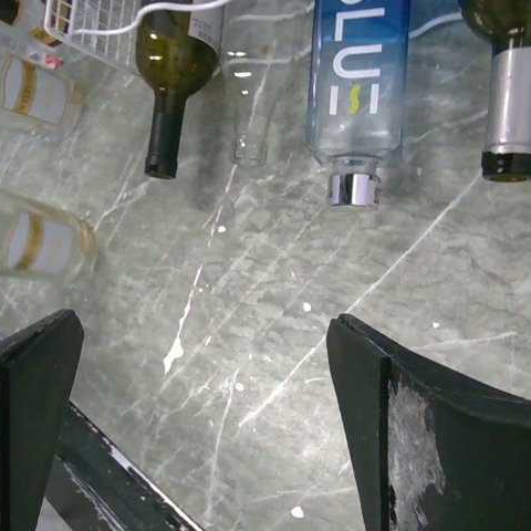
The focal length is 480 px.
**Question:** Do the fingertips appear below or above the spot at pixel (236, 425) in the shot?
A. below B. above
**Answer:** B

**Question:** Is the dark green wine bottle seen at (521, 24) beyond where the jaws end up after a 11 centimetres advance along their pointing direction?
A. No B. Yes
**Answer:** B

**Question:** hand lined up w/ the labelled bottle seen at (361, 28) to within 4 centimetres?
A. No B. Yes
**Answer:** A

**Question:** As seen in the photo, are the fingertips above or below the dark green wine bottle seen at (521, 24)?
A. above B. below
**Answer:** B

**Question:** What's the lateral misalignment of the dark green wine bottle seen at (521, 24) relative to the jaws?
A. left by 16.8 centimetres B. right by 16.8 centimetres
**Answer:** B

